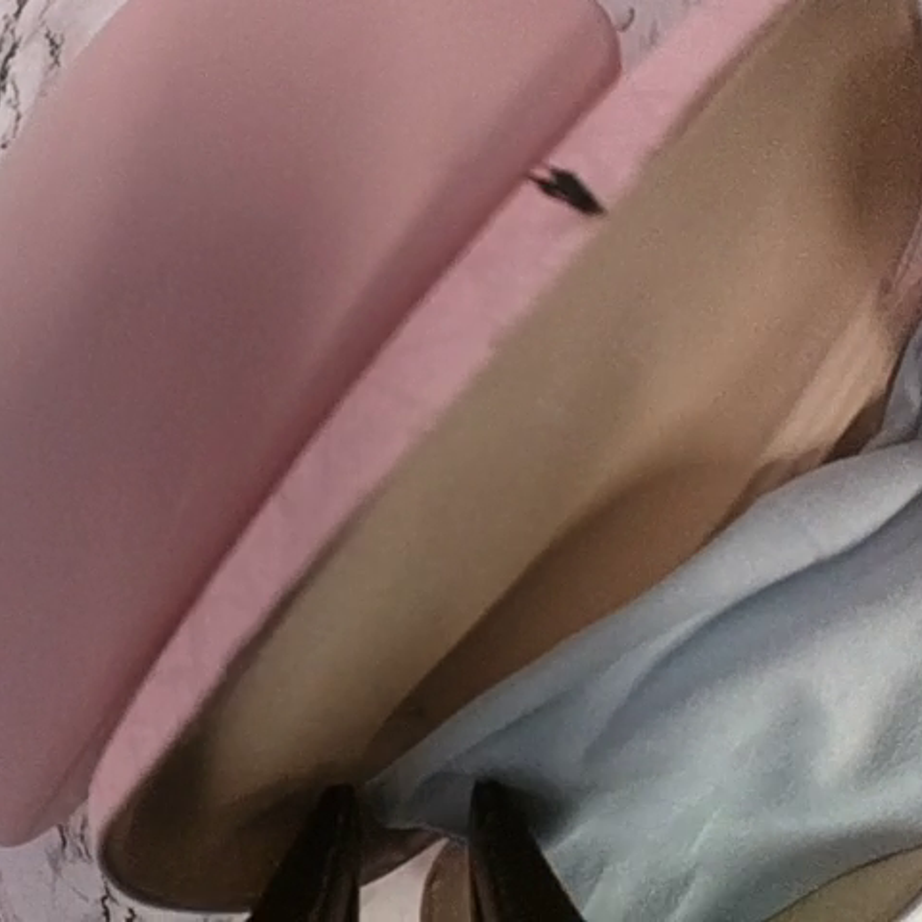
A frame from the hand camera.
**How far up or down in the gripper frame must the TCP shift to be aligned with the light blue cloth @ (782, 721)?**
2.5 cm up.

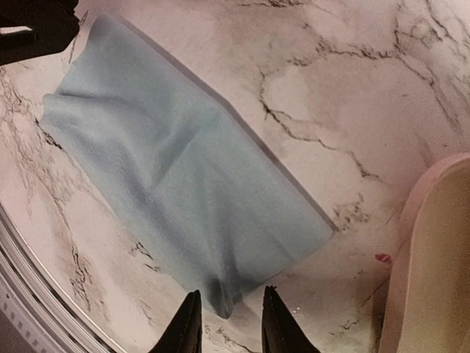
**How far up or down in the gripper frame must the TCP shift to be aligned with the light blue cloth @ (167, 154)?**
5.2 cm up.

